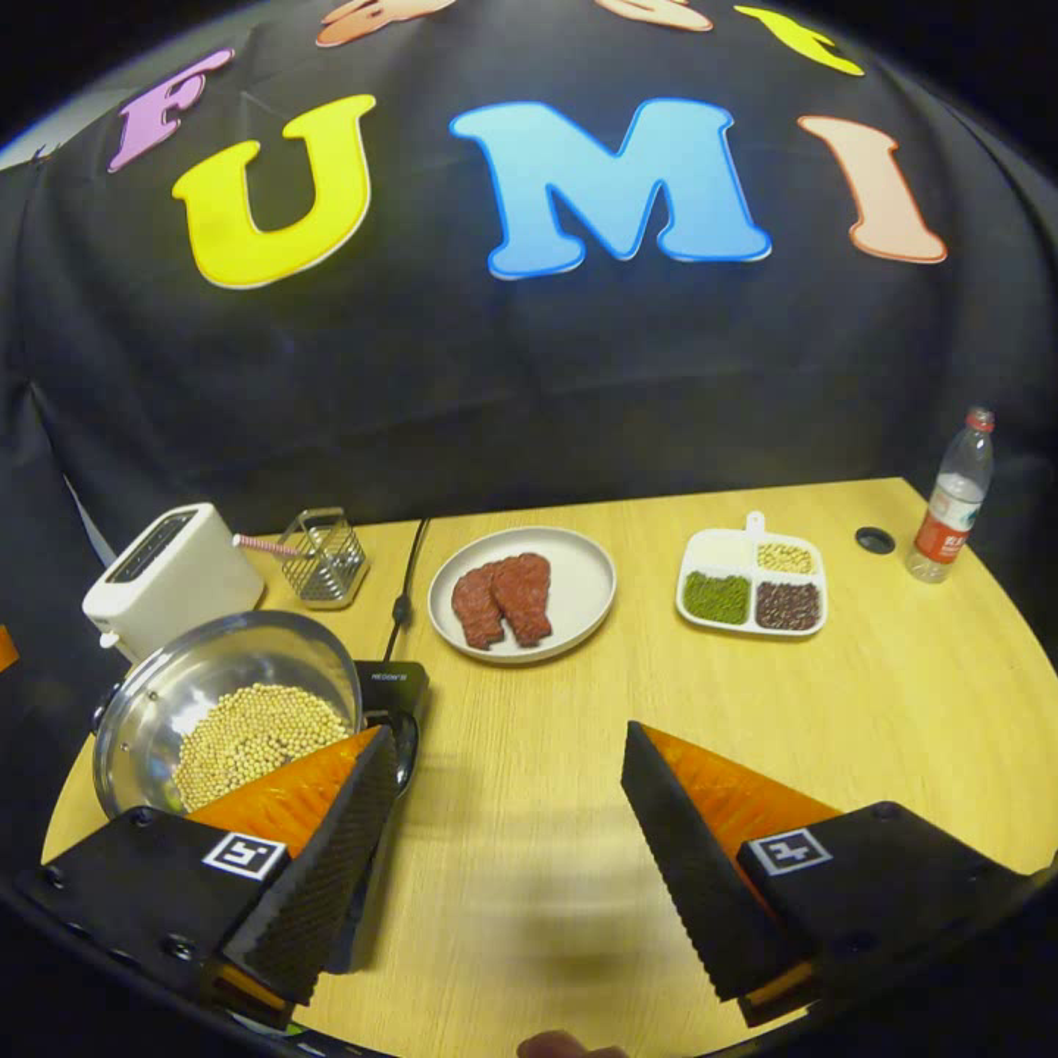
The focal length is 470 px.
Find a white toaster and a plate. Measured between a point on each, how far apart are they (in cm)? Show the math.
White toaster: at (182, 578), depth ≈ 45.6 cm
Plate: at (581, 563), depth ≈ 53.9 cm
Offset across the image ≈ 46.5 cm
Depth offset = 53.9 - 45.6 = 8.3 cm
Straight-line distance = √(offset across the image² + depth offset²) = √(46.5² + 8.3²) = 47.2 cm
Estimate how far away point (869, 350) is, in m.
0.464
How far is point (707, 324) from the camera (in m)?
0.493
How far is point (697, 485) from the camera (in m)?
0.631
